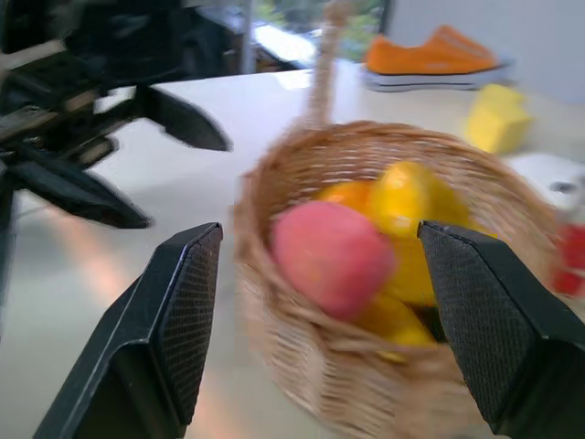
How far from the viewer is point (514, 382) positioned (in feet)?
0.203

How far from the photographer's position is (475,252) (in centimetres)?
7.5

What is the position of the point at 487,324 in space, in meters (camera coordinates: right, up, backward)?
(0.039, -0.020, -0.069)

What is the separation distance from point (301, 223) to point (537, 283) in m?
0.125

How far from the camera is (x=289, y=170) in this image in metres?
0.266

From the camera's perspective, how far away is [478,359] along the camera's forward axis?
72mm

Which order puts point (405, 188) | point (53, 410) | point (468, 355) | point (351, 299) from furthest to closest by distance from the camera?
point (405, 188) → point (351, 299) → point (468, 355) → point (53, 410)

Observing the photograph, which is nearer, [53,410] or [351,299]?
[53,410]

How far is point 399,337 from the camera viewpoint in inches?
7.19

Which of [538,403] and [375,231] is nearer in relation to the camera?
[538,403]

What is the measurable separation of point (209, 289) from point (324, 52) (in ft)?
0.613

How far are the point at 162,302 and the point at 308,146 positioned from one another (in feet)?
0.712

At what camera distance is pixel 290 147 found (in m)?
0.258

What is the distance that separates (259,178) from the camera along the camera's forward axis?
22.5 centimetres

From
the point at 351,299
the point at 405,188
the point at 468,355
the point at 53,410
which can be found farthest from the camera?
the point at 405,188

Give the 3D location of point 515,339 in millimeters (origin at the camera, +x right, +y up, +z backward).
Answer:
(39, -21, -61)

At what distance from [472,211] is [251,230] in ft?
0.585

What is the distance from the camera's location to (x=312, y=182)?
28.7 centimetres

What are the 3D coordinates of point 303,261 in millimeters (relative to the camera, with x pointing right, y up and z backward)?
(8, -20, -169)

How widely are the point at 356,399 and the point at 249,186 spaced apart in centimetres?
12.7

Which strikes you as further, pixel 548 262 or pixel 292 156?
pixel 292 156

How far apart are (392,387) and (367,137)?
7.29 inches

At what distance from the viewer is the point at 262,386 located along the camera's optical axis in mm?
214
